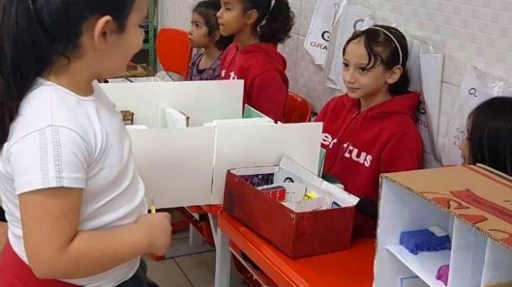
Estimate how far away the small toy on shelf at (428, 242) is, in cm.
109.0
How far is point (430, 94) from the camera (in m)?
1.761
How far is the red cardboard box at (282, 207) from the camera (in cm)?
140.8
